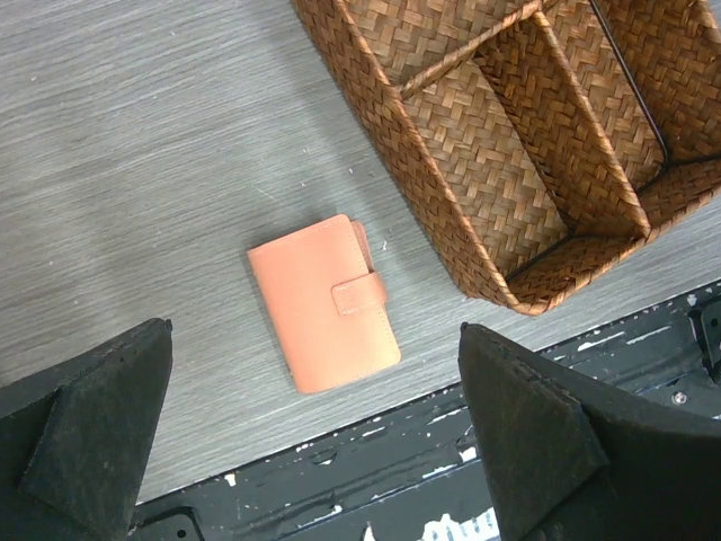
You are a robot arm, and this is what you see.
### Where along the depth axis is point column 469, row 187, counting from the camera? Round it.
36 centimeters

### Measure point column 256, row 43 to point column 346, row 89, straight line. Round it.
7 centimeters

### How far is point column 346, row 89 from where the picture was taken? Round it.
31 centimeters

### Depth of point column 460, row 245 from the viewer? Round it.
30 centimeters

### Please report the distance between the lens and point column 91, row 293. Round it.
31 centimeters

